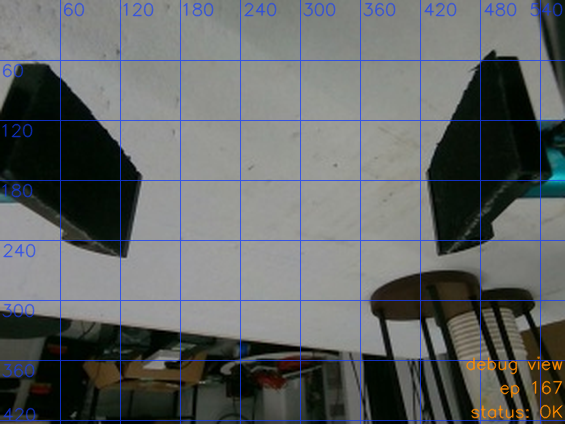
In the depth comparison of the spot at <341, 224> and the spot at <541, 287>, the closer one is the spot at <341, 224>.
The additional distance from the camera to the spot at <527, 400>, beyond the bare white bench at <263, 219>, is 8 cm.
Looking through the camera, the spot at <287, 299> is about 36 cm away.
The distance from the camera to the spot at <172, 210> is 23 cm.
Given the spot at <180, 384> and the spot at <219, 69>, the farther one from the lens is the spot at <180, 384>.
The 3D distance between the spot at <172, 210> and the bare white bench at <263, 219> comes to 5 cm.
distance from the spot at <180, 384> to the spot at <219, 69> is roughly 267 cm
